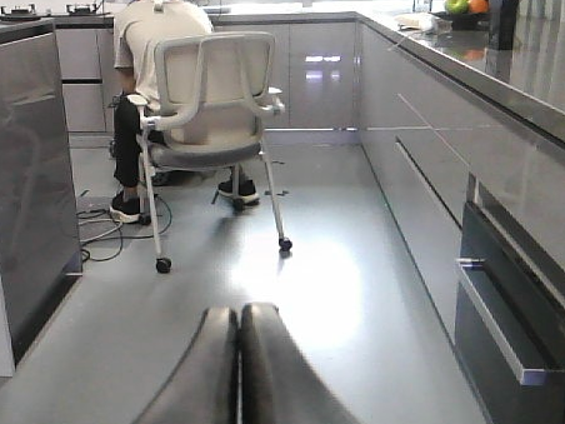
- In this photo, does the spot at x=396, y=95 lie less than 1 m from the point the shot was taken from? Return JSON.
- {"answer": false}
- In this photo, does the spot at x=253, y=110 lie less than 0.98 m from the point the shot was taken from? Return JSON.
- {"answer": false}
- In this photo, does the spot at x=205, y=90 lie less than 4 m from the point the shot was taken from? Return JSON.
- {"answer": true}
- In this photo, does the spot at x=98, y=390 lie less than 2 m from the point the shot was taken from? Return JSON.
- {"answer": true}
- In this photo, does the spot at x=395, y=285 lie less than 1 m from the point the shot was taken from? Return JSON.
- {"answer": false}
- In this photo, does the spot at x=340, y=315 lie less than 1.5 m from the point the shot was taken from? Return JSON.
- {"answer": false}
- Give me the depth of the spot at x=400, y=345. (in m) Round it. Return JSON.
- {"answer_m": 1.9}
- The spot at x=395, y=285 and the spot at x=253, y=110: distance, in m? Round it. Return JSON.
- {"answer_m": 0.8}
